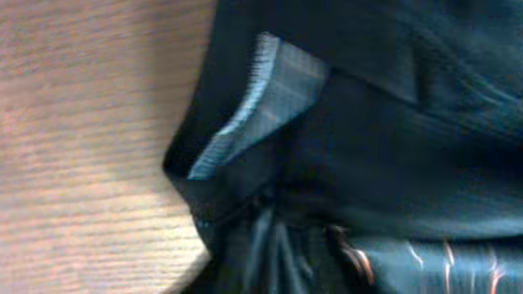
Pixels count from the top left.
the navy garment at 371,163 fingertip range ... 3.7 cm
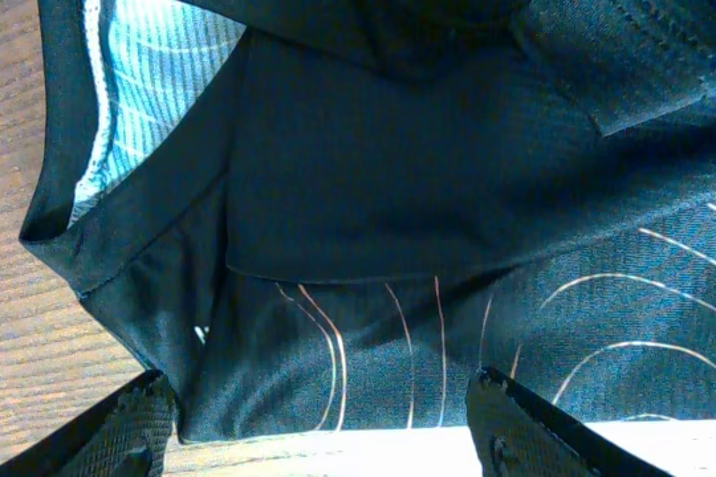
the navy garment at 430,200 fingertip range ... 5.0 cm
